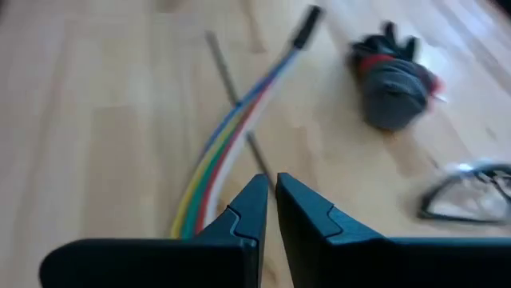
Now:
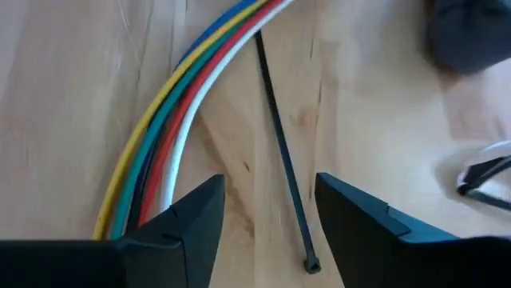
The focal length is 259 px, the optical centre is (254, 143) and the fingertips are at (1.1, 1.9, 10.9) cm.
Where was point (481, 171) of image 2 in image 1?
[429, 198]
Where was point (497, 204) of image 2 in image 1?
[450, 220]
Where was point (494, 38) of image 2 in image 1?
[403, 108]
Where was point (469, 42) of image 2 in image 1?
[390, 111]
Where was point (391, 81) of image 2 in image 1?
[349, 145]
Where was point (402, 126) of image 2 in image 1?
[366, 175]
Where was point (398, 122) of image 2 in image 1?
[362, 173]
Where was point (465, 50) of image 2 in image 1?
[390, 116]
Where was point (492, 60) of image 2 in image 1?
[406, 121]
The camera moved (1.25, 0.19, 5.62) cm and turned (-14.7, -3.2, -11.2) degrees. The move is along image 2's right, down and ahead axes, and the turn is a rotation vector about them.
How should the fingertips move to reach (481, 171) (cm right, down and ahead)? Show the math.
Match in image 1: (429, 198)
Lens distortion: small
With the camera's turn undone = (429, 198) rotated by (14.7, 3.2, 11.2) degrees = (436, 166)
Parallax in x = 436 - 481 = -45 px
Pixels from centre = 436 - 254 = 182 px
Depth = (focal length * move right - pixels from centre * move ahead) / parallax = (259 * 1.25 - 182 * 5.62) / (-45) = (323.75 - 1022.84) / (-45) = -699.09 / (-45) = 15.5 cm
Right of the camera = (x - centre x) * depth / focal length = (481 - 254) * 15.5 / 259 = 13.6 cm
Down from the camera = (y - centre y) * depth / focal length = (171 - 143) * 15.5 / 259 = 1.7 cm
From the fingertips = (right, down, depth) - fingertips = (13.6, 1.7, 15.5) - (1.1, 1.9, 10.9) = (12.5, -0.2, 4.6) cm
Between the fingers? no
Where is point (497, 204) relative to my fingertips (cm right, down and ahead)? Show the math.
Match in image 1: (450, 220)
Lens distortion: small
With the camera's turn undone = (450, 220) rotated by (14.7, 3.2, 11.2) degrees = (449, 190)
Parallax in x = 449 - 497 = -48 px
Pixels from centre = 449 - 254 = 195 px
Depth = (focal length * move right - pixels from centre * move ahead) / parallax = (259 * 1.25 - 195 * 5.62) / (-48) = (323.75 - 1095.9) / (-48) = -772.15 / (-48) = 16.1 cm
Right of the camera = (x - centre x) * depth / focal length = (497 - 254) * 16.1 / 259 = 15.1 cm
Down from the camera = (y - centre y) * depth / focal length = (204 - 143) * 16.1 / 259 = 3.8 cm
From the fingertips = (right, down, depth) - fingertips = (15.1, 3.8, 16.1) - (1.1, 1.9, 10.9) = (14.0, 1.9, 5.2) cm
Between the fingers? no
